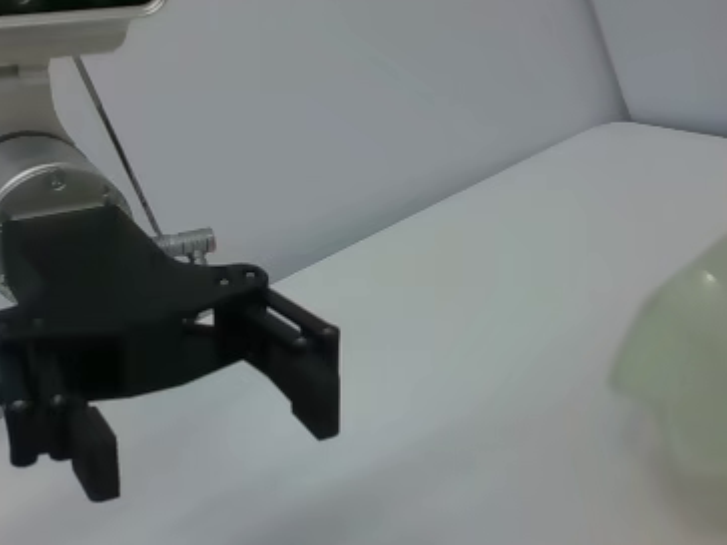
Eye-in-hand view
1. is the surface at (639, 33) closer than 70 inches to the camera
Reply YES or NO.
YES
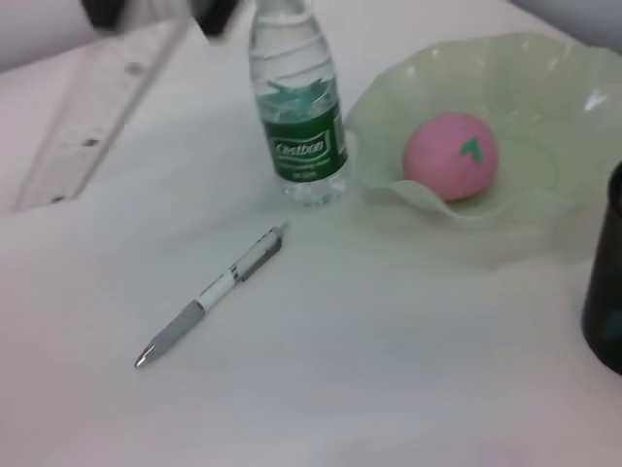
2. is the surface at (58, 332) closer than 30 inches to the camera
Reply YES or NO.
YES
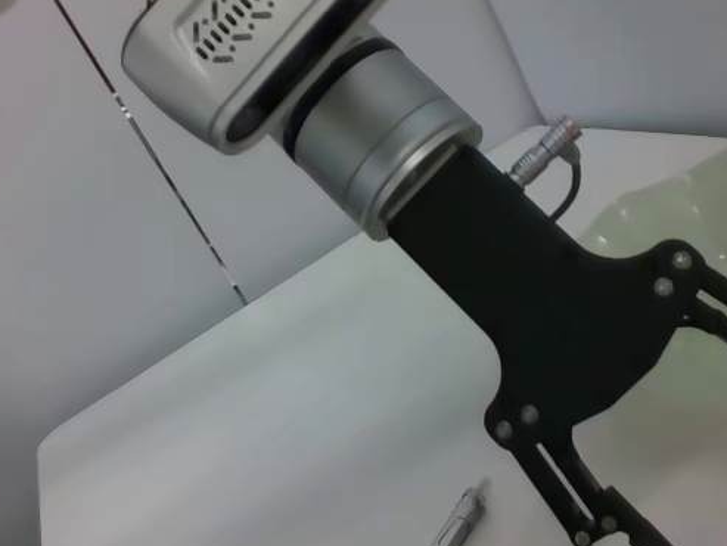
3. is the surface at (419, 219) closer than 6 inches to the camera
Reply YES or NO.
NO
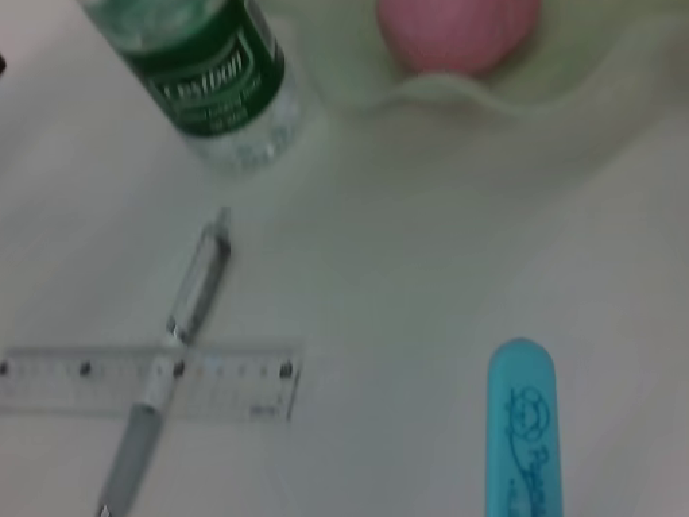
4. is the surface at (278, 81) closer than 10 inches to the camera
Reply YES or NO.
NO
